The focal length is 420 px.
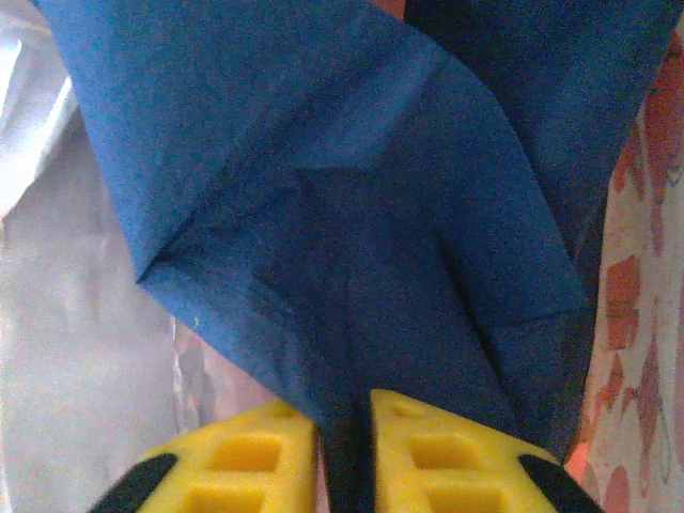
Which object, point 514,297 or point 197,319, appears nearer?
point 197,319

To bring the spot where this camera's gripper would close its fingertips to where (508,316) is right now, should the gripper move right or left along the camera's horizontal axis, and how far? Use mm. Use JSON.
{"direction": "right", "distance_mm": 47}

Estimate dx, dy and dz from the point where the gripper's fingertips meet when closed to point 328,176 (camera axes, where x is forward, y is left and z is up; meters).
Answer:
(0.007, 0.005, 0.053)

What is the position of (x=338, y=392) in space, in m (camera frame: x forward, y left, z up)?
(0.081, 0.002, -0.027)

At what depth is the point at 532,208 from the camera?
0.117 meters

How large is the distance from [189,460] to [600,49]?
144 millimetres

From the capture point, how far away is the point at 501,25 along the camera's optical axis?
121 millimetres

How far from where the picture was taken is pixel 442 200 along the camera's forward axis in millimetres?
119

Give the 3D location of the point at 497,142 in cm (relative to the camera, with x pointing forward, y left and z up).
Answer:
(11.5, -4.2, 3.0)

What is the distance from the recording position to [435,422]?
0.074 m

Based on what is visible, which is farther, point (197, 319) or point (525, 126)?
point (525, 126)

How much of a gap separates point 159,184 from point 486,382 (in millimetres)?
91

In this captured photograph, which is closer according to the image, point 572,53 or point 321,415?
point 321,415

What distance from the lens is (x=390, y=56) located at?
100mm

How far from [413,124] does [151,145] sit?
6.2 centimetres

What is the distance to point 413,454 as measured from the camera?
6.8 centimetres

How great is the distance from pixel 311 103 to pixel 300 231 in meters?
0.029

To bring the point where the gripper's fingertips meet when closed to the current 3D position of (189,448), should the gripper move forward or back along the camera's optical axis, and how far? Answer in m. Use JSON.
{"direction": "back", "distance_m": 0.027}

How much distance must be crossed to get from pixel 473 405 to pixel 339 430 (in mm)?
43

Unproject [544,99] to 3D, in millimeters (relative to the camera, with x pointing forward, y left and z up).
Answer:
(120, -57, 44)

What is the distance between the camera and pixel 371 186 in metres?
0.106

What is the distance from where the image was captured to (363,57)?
0.097m

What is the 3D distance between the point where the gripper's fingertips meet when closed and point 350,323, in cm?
1.9

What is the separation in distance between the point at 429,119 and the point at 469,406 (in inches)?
2.90

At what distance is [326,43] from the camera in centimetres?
9.0
